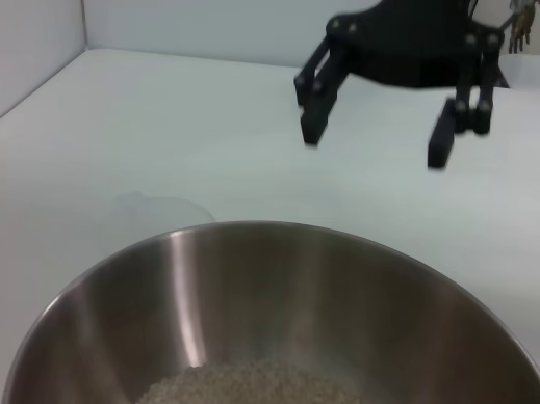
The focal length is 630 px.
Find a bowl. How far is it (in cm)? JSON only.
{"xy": [290, 286], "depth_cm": 36.6}
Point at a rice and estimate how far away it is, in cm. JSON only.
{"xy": [259, 403], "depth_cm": 35.0}
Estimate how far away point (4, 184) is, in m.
0.553
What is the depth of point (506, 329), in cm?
28.8
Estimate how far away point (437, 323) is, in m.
0.320
